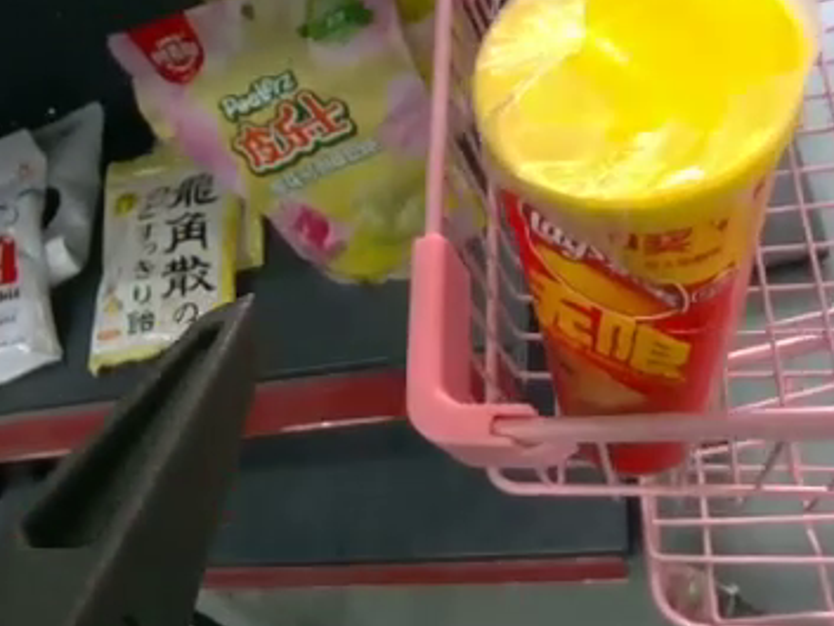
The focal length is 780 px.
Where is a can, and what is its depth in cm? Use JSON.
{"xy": [646, 57], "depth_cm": 15.4}
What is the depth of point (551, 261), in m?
0.194
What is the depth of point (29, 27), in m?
0.632
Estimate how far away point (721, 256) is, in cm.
17.6
